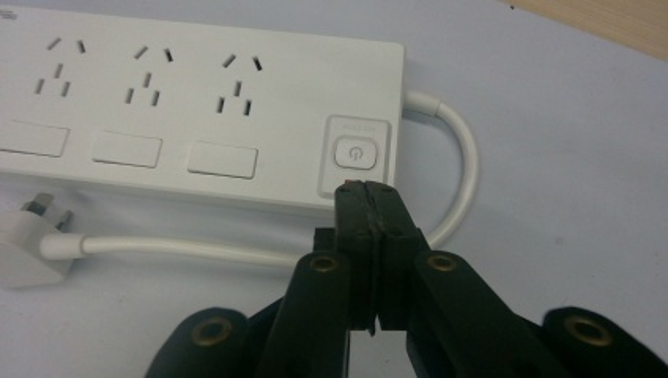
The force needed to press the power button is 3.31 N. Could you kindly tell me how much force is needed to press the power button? Pressing the power button takes a force of 3.31 N.
Estimate depth: pixel (424, 224). Use cm. Around 16.6 centimeters.
depth from camera for pixel (408, 159)
Use cm. Looks like 17.5 centimeters.
Report the depth value at pixel (229, 63). Use cm. I'd estimate 16.4 centimeters.
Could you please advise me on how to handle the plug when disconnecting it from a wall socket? Hold the plug by its body and pull it straight out rather than tugging on the cord.
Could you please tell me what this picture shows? A dark gripper is held closed in front of a white power strip with a power button, with its white cord and plug lying on a pale surface.
Pixel (118, 252) and the plug at (27, 240): which one is nearer to the camera? The plug at (27, 240), by the look of it.
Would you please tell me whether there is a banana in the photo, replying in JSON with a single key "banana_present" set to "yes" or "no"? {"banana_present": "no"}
